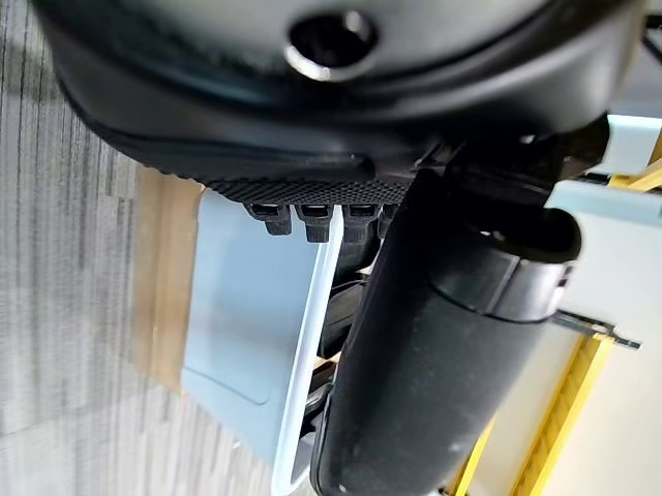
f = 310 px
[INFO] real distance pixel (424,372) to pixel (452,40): 2.2in.
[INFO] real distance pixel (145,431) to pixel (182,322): 15.9in.
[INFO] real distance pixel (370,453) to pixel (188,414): 41.2in.
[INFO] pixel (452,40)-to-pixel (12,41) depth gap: 14.1in.
